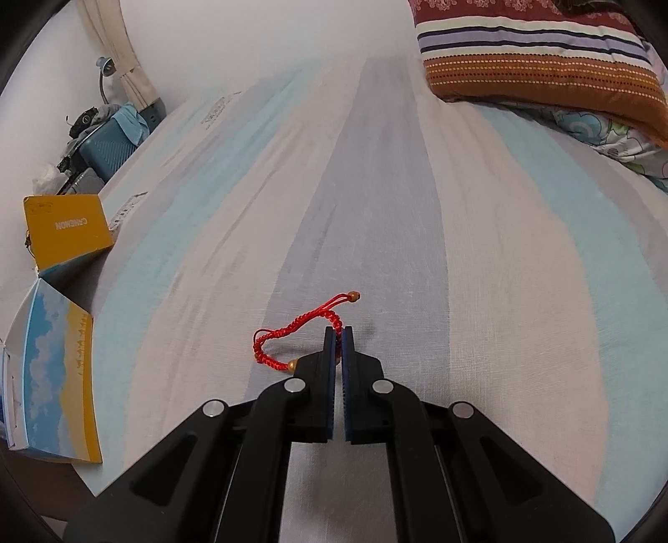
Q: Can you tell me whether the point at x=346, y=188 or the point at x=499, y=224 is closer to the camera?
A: The closer one is the point at x=499, y=224.
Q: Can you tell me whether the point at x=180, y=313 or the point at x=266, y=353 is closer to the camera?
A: The closer one is the point at x=266, y=353.
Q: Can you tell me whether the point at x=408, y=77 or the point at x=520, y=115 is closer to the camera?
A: The closer one is the point at x=520, y=115.
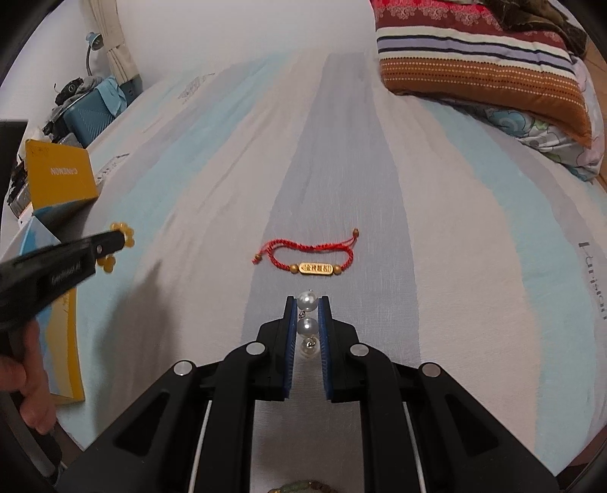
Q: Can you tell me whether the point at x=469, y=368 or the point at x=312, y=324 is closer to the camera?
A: The closer one is the point at x=312, y=324.
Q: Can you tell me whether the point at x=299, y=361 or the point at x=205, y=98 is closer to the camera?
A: The closer one is the point at x=299, y=361.
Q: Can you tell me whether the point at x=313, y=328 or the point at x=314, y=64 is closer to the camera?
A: The closer one is the point at x=313, y=328.
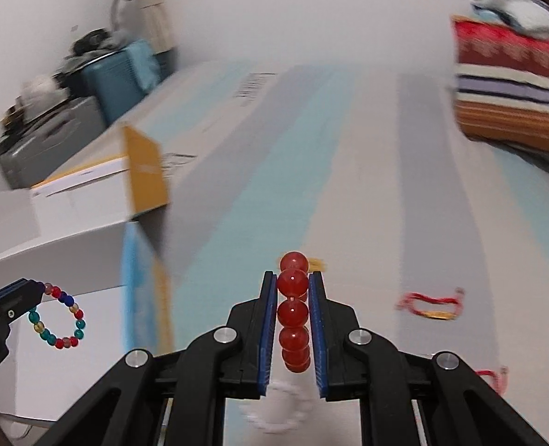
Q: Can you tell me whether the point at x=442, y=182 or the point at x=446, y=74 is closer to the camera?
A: The closer one is the point at x=442, y=182.
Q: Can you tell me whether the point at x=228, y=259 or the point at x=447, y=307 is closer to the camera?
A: The closer one is the point at x=447, y=307.
